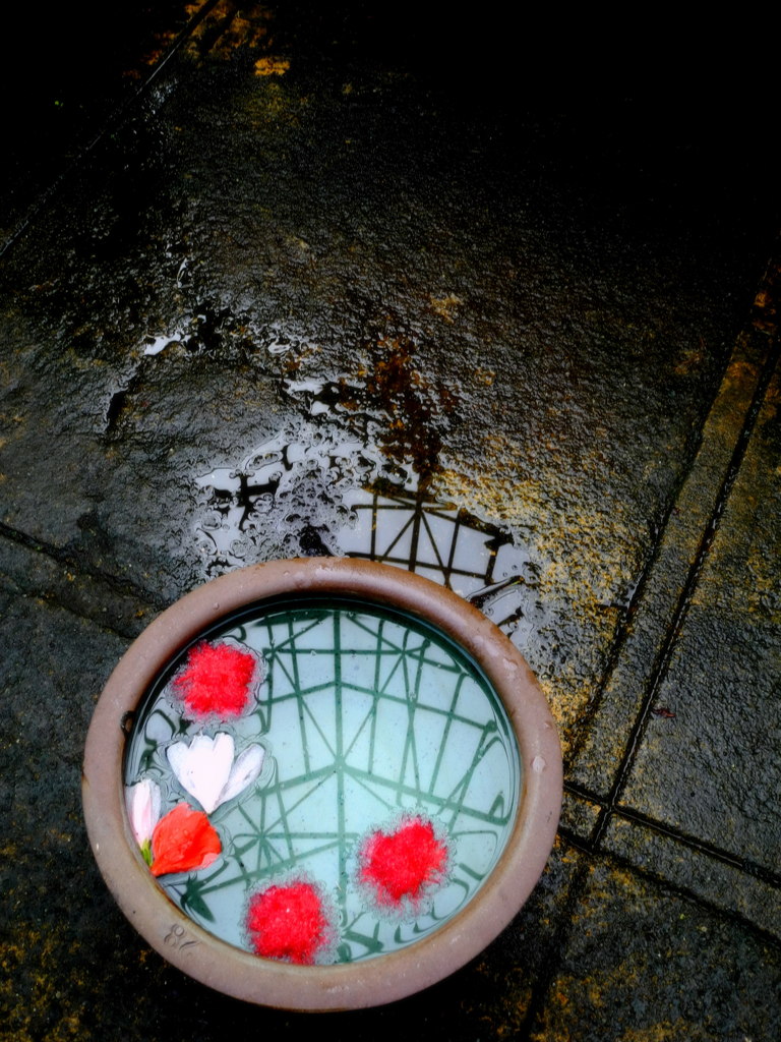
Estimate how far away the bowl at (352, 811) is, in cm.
96.7
